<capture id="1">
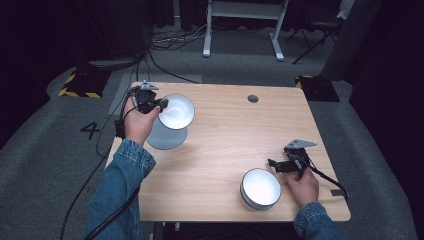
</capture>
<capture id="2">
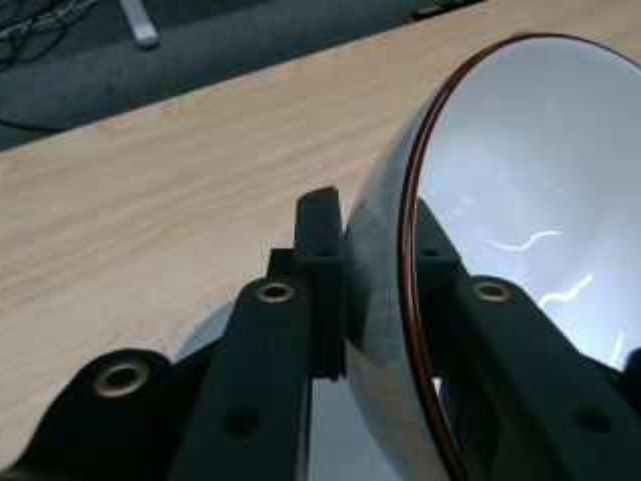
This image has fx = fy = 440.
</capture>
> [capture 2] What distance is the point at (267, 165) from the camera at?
approximately 0.326 meters
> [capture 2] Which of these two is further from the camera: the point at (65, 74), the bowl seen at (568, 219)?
the point at (65, 74)
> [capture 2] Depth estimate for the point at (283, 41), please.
approximately 1.560 meters
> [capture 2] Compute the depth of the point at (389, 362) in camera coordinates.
approximately 0.080 meters
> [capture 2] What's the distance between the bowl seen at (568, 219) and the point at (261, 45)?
approximately 1.567 meters
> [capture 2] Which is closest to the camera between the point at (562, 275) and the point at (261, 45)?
the point at (562, 275)
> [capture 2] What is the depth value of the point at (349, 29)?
approximately 1.620 meters
